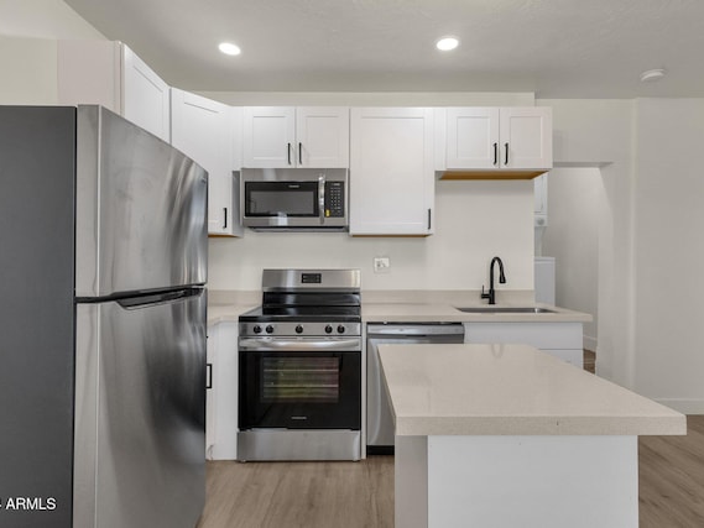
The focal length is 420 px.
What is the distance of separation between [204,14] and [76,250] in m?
1.68

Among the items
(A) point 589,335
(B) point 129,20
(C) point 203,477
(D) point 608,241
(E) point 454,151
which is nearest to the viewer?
(C) point 203,477

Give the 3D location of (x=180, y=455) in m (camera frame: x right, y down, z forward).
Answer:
(-0.63, 0.71, 1.55)

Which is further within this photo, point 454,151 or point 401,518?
point 454,151

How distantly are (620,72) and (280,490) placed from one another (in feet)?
11.1

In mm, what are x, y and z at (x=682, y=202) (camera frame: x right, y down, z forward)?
(2627, -492, 3242)

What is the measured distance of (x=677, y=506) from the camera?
1987mm

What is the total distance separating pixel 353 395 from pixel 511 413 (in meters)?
1.74

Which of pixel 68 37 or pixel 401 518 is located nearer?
pixel 401 518

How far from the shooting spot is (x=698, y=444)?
8.72ft

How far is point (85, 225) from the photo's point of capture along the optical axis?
1.05 metres

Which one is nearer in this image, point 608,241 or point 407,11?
point 407,11

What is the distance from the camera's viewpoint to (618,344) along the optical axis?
131 inches

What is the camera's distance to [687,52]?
2504 millimetres

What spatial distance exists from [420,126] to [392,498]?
2.22 m

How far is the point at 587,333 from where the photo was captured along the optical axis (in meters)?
5.01

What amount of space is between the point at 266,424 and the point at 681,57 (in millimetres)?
3419

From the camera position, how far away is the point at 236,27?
229 cm

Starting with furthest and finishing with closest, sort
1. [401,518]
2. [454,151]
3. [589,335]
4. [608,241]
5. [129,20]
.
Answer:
[589,335] → [608,241] → [454,151] → [129,20] → [401,518]

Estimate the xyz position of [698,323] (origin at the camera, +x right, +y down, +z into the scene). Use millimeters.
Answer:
(2767, 474, 3252)

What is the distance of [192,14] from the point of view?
85.5 inches

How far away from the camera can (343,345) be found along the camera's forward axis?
2467 millimetres

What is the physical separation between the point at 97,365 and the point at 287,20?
194cm
